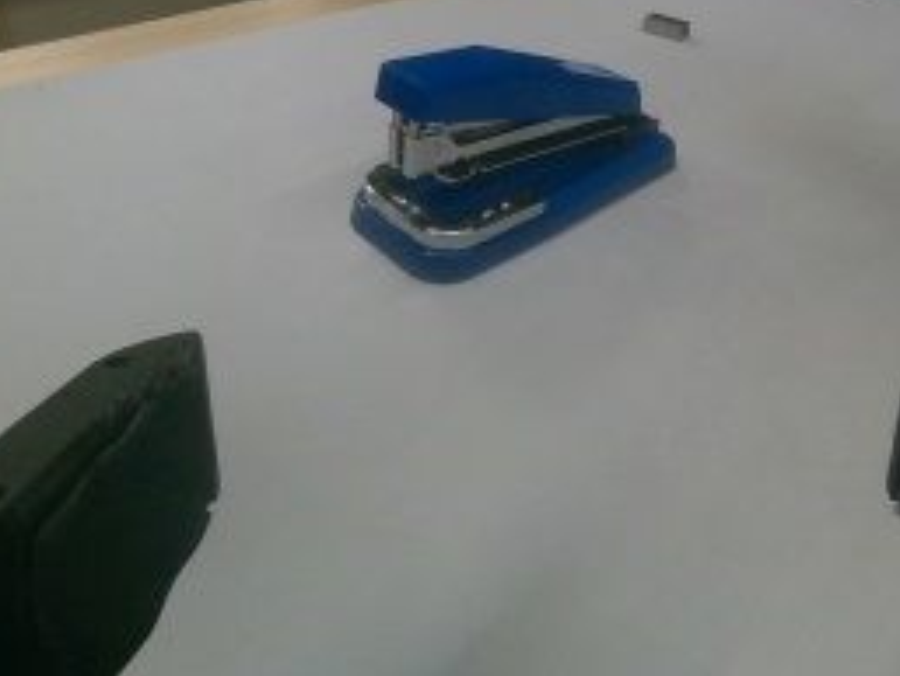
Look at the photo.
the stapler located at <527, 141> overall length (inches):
4.3
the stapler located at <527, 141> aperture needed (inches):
2.8
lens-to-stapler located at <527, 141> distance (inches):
10.7
